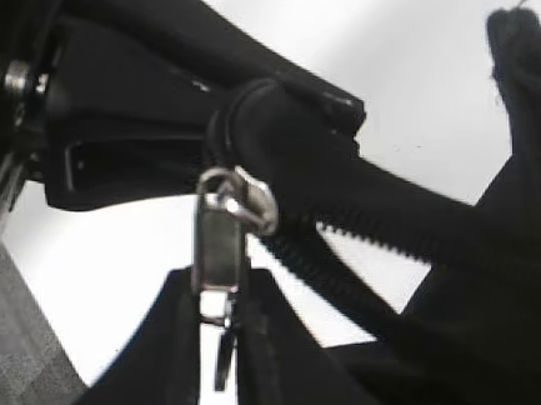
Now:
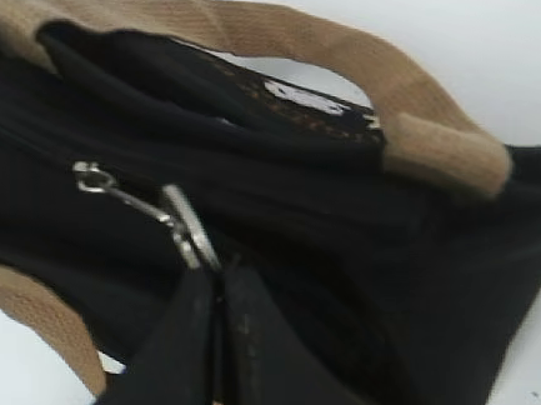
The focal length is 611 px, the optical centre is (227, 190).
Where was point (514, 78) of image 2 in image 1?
out of view
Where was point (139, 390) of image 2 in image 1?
on the gripper
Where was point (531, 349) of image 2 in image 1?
out of view
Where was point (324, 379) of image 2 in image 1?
on the gripper
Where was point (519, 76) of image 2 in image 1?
out of view
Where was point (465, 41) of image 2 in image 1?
out of view
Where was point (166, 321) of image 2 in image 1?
on the gripper
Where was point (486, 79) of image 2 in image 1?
out of view
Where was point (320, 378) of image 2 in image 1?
on the gripper
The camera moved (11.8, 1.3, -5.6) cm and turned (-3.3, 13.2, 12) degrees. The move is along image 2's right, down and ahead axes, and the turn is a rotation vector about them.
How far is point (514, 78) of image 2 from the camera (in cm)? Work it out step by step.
Match in image 1: out of view, so can't triangulate
Depth ≈ 30.2 cm
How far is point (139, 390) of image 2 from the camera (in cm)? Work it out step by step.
Match in image 1: it moves with the camera, so can't triangulate
Depth ≈ 7.8 cm
